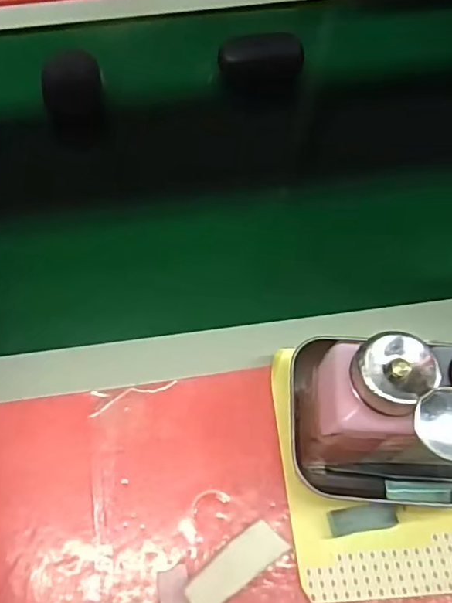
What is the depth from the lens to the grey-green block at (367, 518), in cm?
34.0
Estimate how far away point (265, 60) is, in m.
0.533
